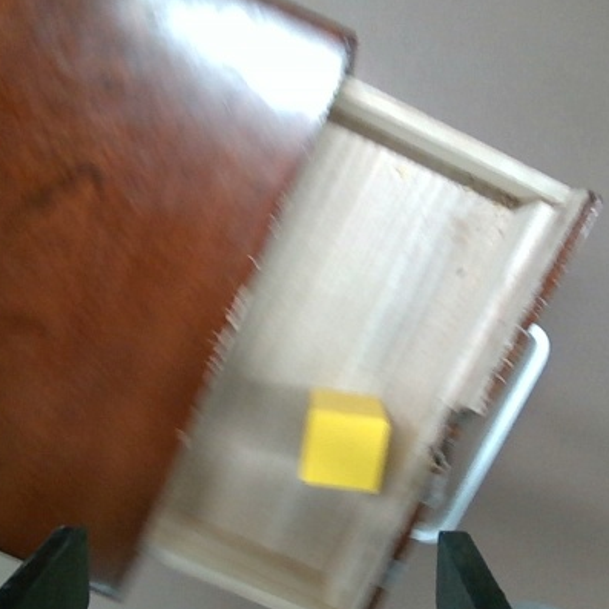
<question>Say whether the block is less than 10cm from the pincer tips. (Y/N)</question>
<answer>N.</answer>
